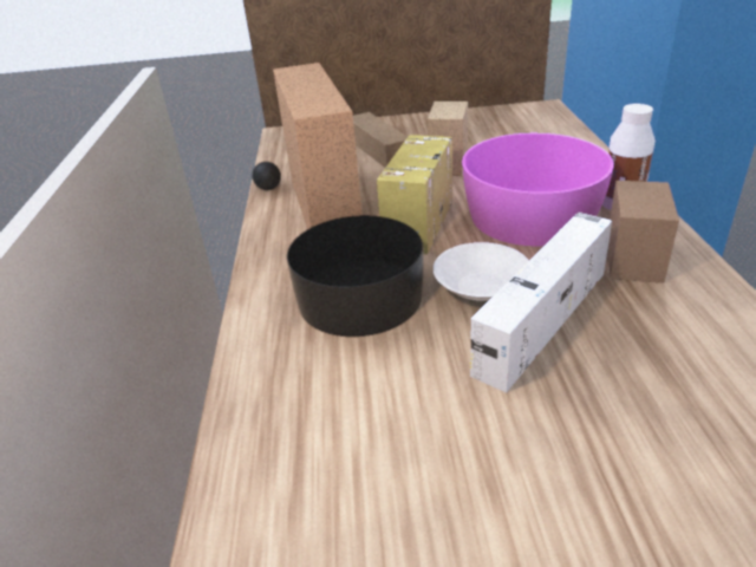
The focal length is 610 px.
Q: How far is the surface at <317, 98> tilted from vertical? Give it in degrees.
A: 90
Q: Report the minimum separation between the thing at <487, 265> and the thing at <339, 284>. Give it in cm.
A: 1.0
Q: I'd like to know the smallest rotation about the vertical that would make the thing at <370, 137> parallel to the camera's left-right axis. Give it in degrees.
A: 64
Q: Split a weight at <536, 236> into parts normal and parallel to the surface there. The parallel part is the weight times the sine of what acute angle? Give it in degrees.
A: 76
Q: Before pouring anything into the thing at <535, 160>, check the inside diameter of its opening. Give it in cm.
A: 16.1
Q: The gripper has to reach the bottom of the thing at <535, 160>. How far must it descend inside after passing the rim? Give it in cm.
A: 6.7
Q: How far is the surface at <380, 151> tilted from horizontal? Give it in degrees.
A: 90
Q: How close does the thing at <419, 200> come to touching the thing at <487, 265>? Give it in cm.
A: 3.9
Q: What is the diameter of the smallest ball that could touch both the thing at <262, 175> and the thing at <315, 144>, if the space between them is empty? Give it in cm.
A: 1.4
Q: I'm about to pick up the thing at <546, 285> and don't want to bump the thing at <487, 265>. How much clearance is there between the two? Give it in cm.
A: 0.9
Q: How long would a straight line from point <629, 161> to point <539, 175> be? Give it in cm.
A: 12.1
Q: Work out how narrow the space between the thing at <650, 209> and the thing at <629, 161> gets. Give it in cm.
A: 6.5
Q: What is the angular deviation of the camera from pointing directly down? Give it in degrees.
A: 55
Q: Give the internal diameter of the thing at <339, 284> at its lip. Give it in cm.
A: 13.0
